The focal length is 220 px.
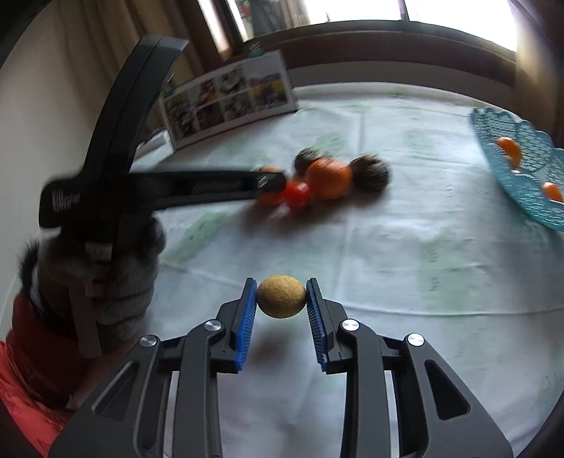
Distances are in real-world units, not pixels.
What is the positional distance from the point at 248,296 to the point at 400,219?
132 millimetres

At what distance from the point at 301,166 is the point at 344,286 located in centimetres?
13.2

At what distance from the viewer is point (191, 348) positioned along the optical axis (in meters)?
0.063

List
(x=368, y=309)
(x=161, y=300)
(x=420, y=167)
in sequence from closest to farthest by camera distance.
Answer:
(x=368, y=309), (x=161, y=300), (x=420, y=167)

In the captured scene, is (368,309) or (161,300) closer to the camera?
(368,309)

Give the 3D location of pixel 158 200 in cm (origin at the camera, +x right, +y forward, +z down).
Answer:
(-5.3, 8.5, -1.4)

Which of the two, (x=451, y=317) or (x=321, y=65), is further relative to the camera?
(x=321, y=65)

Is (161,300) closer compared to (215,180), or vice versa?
(215,180)

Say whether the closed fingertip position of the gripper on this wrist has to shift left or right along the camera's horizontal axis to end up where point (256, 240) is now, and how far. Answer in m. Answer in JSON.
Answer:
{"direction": "left", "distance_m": 0.021}

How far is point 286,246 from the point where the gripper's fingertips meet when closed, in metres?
0.049

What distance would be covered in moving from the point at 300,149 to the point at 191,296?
0.219 m

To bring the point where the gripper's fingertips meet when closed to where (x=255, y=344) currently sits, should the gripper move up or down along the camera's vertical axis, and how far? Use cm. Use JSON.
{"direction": "down", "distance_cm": 3.5}

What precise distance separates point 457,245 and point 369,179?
95 millimetres

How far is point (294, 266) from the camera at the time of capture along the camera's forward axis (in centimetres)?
15.7

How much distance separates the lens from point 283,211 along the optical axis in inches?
7.80

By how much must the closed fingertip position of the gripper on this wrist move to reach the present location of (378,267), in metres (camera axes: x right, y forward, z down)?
(0.067, 0.007, -0.012)

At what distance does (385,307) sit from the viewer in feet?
0.384

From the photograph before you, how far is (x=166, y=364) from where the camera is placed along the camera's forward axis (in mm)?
61

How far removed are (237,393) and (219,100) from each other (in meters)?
0.474

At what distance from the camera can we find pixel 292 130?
0.321m

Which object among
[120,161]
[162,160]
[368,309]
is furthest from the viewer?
[162,160]

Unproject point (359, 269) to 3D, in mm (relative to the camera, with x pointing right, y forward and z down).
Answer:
(55, 140, 26)

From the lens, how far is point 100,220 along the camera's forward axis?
8.4 cm

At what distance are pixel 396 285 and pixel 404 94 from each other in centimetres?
43.1

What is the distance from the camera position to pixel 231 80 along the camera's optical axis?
35.6 cm

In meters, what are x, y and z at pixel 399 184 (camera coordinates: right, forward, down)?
(0.114, 0.181, -0.045)

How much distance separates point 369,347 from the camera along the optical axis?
63mm
